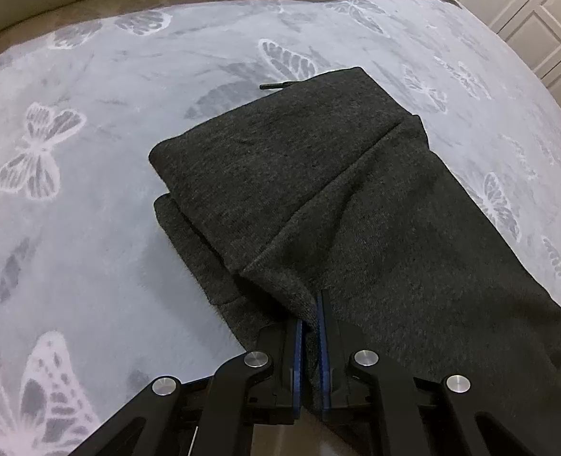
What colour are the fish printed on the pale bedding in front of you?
The print shows white butterflies, not fish.
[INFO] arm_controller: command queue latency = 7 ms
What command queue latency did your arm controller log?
7 ms
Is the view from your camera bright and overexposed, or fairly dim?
Fairly dim
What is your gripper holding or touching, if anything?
The gripper's fingers are at a piece of dark grey fabric and appear to be touching it.
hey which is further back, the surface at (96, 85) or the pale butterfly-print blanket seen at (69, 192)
the surface at (96, 85)
